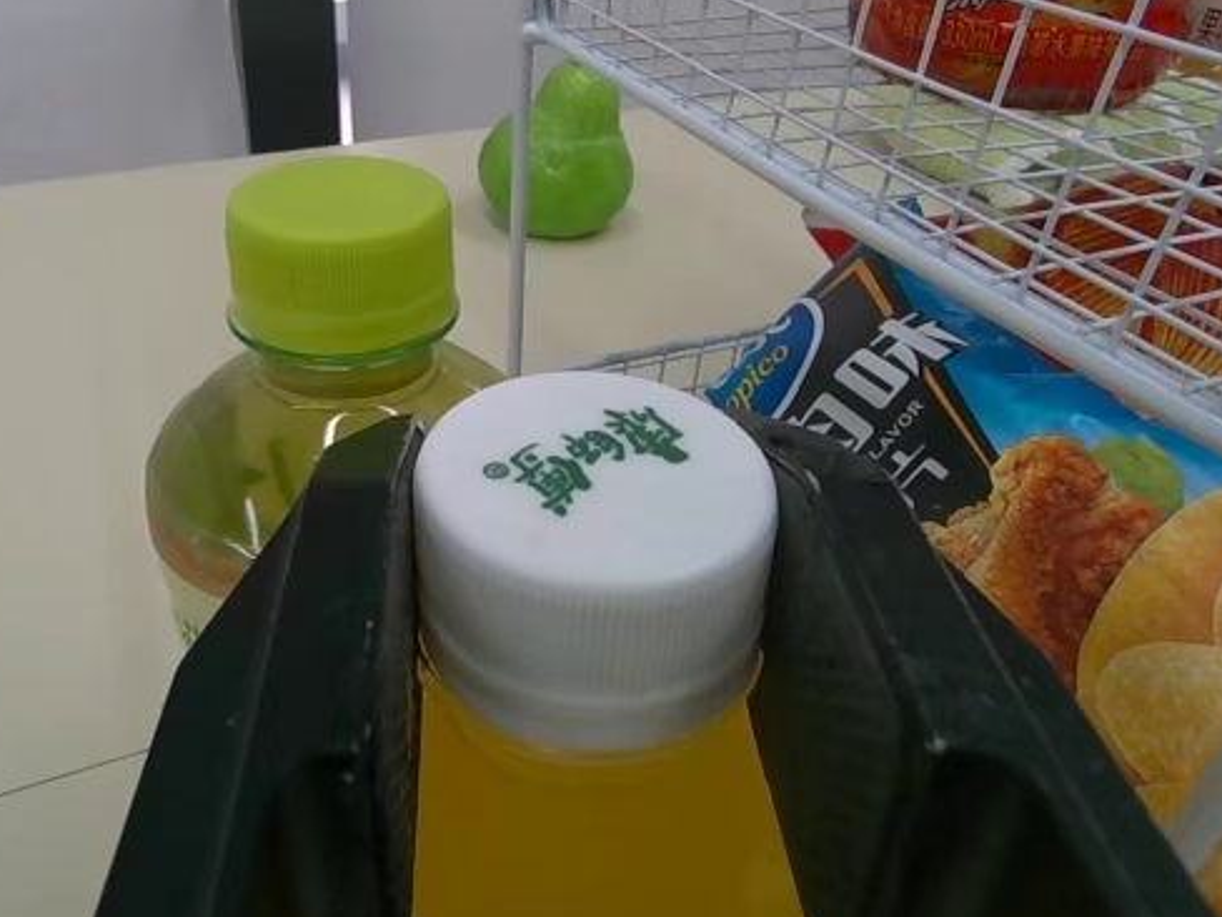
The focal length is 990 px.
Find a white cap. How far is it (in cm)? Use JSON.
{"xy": [597, 512], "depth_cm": 7.8}
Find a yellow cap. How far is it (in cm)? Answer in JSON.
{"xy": [341, 261], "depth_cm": 12.0}
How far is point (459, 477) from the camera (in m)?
0.08
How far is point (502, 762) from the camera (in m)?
0.08
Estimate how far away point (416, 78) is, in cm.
69.1
